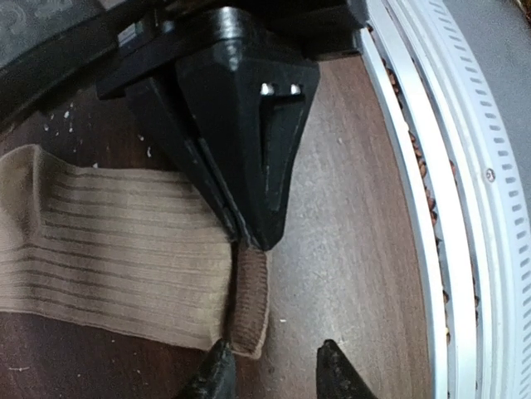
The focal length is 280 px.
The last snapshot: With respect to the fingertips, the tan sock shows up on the left side of the frame.
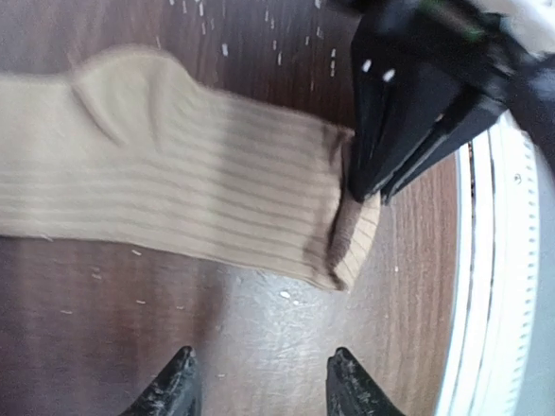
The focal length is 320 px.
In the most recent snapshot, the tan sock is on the left.
